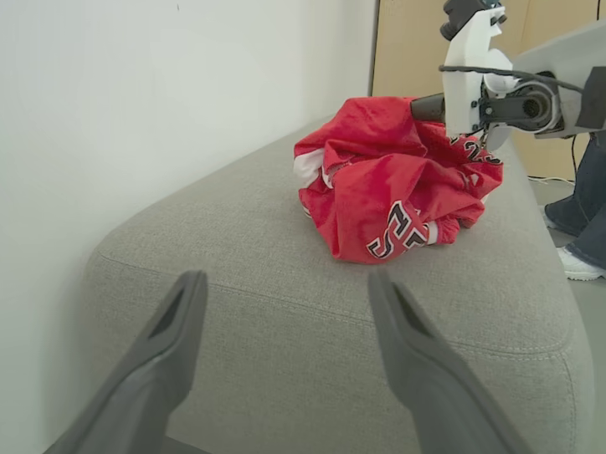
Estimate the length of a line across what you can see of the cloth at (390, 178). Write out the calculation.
Physical size ≈ 17.3 cm
Endpoints: (336, 115), (445, 243)
Size in the image = √((445 - 336)² + (243 - 115)²) = 168 px
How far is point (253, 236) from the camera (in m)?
0.451
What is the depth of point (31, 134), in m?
0.449
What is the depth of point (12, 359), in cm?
48.2
